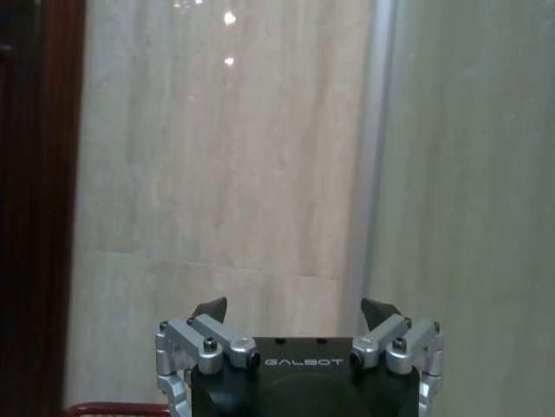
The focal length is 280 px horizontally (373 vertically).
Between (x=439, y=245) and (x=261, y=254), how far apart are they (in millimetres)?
358

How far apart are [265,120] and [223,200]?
0.446 feet

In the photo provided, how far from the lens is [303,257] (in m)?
0.537

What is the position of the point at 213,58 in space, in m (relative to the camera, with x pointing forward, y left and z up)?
(0.503, 0.123, 0.213)

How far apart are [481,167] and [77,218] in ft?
2.545

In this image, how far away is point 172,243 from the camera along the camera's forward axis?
1.662 ft

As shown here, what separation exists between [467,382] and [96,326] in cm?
73.6

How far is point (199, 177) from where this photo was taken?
0.508 meters

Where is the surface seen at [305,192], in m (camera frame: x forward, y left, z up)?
(0.533, -0.046, 0.033)

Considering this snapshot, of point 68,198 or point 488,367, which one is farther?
point 488,367

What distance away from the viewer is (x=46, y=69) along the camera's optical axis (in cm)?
46.2

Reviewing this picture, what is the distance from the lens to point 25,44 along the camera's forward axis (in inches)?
19.11

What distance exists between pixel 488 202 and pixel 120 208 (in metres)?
0.719

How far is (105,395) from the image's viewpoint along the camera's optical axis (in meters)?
0.502

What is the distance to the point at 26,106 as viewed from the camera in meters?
0.480

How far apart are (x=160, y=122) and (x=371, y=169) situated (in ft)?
1.279

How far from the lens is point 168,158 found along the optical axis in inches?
19.69

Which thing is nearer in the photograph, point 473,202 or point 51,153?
point 51,153

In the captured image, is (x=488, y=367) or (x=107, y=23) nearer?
(x=107, y=23)

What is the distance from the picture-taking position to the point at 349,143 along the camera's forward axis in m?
0.539

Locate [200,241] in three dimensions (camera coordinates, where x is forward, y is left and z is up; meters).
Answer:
(0.512, 0.149, -0.035)
